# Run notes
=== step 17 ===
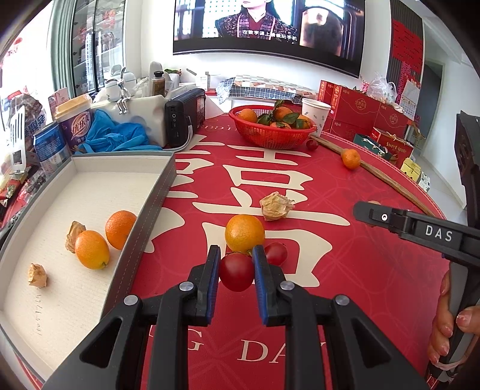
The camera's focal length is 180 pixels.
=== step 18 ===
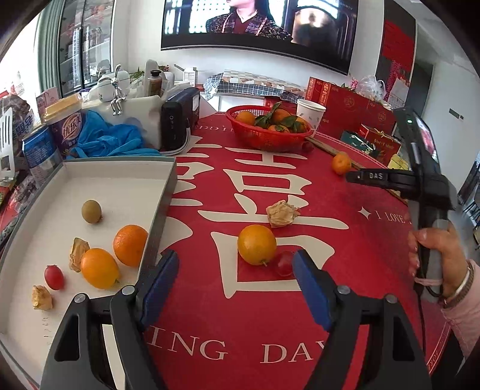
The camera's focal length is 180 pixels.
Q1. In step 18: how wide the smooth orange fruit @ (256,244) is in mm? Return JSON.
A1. {"result_mm": 34}

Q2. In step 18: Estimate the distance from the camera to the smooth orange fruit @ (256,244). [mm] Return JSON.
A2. {"result_mm": 146}

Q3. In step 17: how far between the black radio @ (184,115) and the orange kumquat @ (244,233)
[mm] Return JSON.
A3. {"result_mm": 225}

